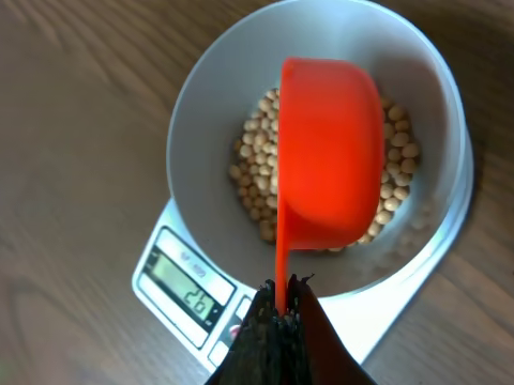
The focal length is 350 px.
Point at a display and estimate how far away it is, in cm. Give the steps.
Pixel: (166, 272)
Edge pixels: (156, 263), (208, 311)
Size in pixels = sqrt((208 - 156)^2 + (311 - 263)^2) = 71 px
Real size ≈ 4.9 cm
Distance = focal length * real size / size in pixels = 350 * 4.9 / 71 = 24.2 cm
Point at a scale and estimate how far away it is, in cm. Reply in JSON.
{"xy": [197, 299], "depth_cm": 22.5}
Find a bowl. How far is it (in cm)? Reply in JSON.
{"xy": [347, 30], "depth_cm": 13.9}
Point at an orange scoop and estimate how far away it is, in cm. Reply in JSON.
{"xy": [331, 160], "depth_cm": 9.2}
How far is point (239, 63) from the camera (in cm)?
16.1
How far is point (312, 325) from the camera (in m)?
0.072
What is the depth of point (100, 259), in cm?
28.4
